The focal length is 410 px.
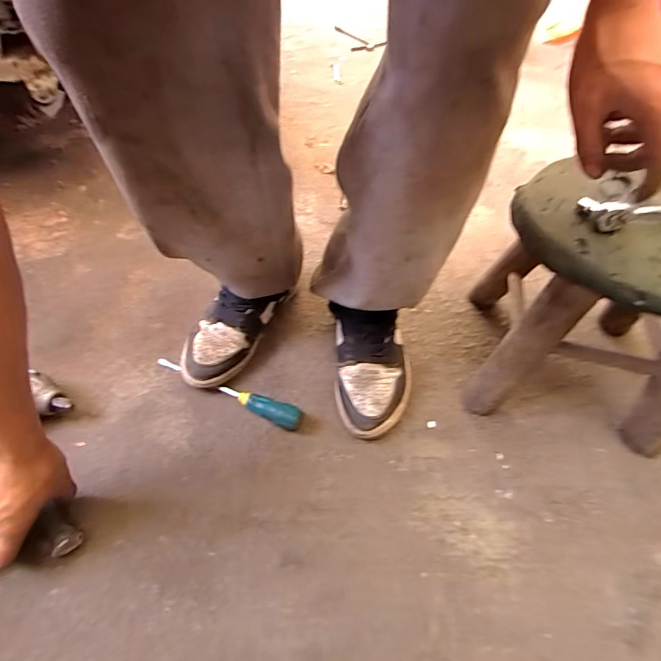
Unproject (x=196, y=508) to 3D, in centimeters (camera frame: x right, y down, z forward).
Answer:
(-16.0, 21.0, 48.5)

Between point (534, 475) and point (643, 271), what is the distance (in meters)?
0.281

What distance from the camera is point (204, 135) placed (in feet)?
1.080

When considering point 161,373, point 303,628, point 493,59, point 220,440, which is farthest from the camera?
point 161,373

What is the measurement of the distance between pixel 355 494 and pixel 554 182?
1.431ft

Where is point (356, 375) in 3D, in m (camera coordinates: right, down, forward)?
(0.034, 0.061, 0.559)

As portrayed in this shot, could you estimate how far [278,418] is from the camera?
1.790 ft

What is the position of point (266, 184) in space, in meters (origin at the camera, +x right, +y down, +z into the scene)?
(-0.066, -0.149, 0.404)

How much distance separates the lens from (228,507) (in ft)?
1.609

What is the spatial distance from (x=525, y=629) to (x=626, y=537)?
6.52 inches

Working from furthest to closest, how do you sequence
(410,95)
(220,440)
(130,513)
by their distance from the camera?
(220,440), (130,513), (410,95)

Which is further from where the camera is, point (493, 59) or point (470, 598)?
point (470, 598)

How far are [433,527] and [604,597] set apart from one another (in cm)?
17.7

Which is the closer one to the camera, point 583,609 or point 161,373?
point 583,609

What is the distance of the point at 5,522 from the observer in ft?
1.256

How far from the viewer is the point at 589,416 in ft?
1.924

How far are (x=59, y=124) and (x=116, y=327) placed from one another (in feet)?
2.584

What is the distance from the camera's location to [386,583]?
447mm

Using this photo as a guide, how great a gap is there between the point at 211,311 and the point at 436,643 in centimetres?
48.3

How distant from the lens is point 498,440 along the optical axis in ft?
1.823

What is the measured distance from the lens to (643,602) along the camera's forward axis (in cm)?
44.2

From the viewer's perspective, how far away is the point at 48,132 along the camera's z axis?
102.6 centimetres

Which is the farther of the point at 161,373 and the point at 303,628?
the point at 161,373
